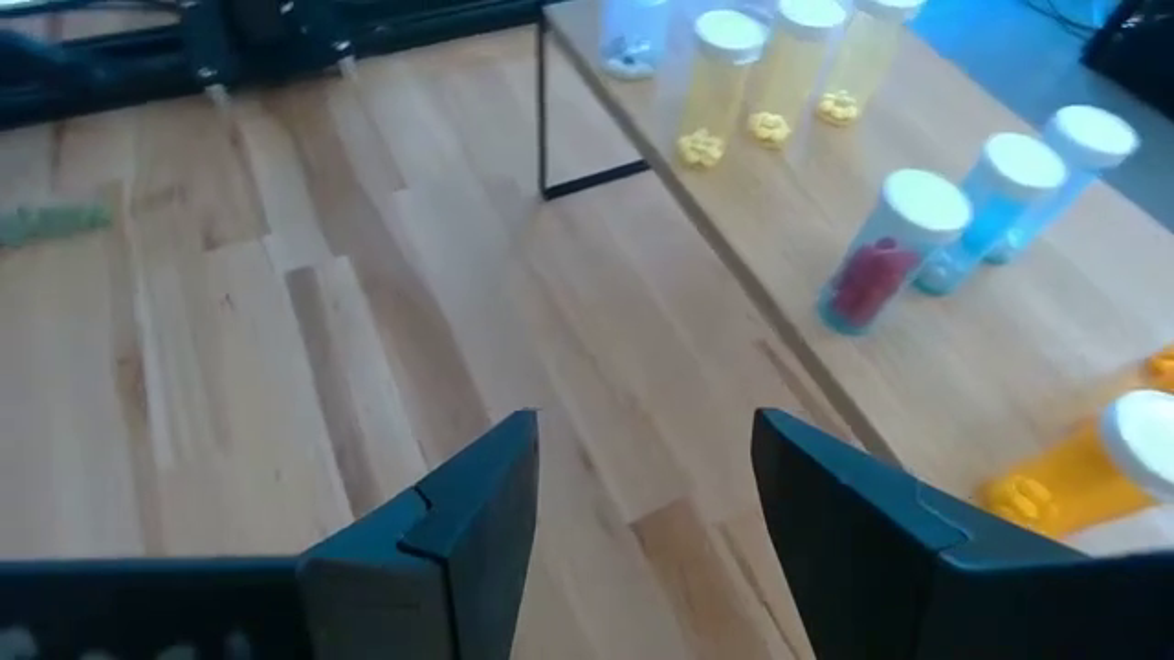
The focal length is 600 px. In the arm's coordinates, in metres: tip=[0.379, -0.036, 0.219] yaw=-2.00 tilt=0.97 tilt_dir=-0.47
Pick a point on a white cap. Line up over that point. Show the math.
White cap: pixel (1140, 415)
Going straight down, the gripper lands at: (598, 629)
Error right in the image ≈ 0.123 m
Error up in the image ≈ 0.018 m
Image right, in the arm's axes = (cos(yaw), sin(yaw)) = (cos(-2.00), sin(-2.00)) = (-0.416, -0.909)
Image up, in the arm's axes = (-sin(yaw), cos(yaw)) = (0.909, -0.416)
Move = error right × image right + error up × image up = 0.123 × (-0.416, -0.909) + 0.018 × (0.909, -0.416) = (-0.035, -0.119) m
Target = tip + move = (0.379, -0.036) + (-0.035, -0.119) = (0.344, -0.155) m
Length of the move = √((-0.035)² + (-0.119)²) = 0.124 m
Lined up before the move (within 0.02 m)? 0.124 ≥ 0.02, so no
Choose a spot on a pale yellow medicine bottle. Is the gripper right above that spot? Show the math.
Pale yellow medicine bottle: pixel (780, 109)
Going straight down, the gripper lands at: (598, 629)
Error right in the image ≈ 0.077 m
Error up in the image ≈ 0.195 m
Image right, in the arm's axes = (cos(yaw), sin(yaw)) = (cos(-2.00), sin(-2.00)) = (-0.416, -0.909)
Image up, in the arm's axes = (-sin(yaw), cos(yaw)) = (0.909, -0.416)
Move = error right × image right + error up × image up = 0.077 × (-0.416, -0.909) + 0.195 × (0.909, -0.416) = (0.145, -0.151) m
Target = tip + move = (0.379, -0.036) + (0.145, -0.151) = (0.524, -0.187) m
Length of the move = √(0.145² + (-0.151)²) = 0.209 m
Lined up (within 0.02 m)? 0.209 ≥ 0.02, so no
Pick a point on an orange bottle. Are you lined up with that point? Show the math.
Orange bottle: pixel (1097, 477)
Going straight down, the gripper lands at: (598, 629)
Error right in the image ≈ 0.120 m
Error up in the image ≈ 0.009 m
Image right, in the arm's axes = (cos(yaw), sin(yaw)) = (cos(-2.00), sin(-2.00)) = (-0.416, -0.909)
Image up, in the arm's axes = (-sin(yaw), cos(yaw)) = (0.909, -0.416)
Move = error right × image right + error up × image up = 0.120 × (-0.416, -0.909) + 0.009 × (0.909, -0.416) = (-0.042, -0.113) m
Target = tip + move = (0.379, -0.036) + (-0.042, -0.113) = (0.337, -0.149) m
Length of the move = √((-0.042)² + (-0.113)²) = 0.121 m
Lined up (within 0.02 m)? 0.121 ≥ 0.02, so no
